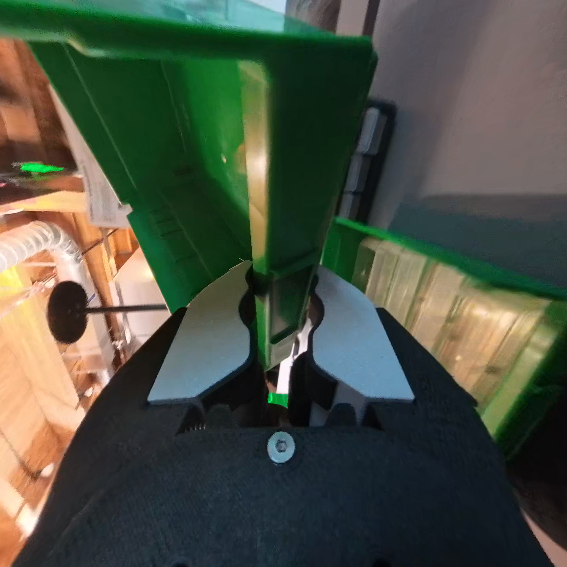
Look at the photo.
Looking through the camera, the spot at pixel <223, 83> is about 15.5 centimeters away.
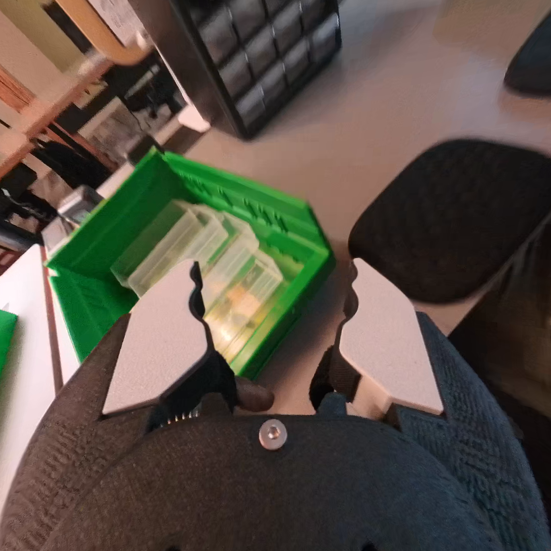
Looking through the camera, the green bin at <119, 235> is about 33.9 centimeters away.
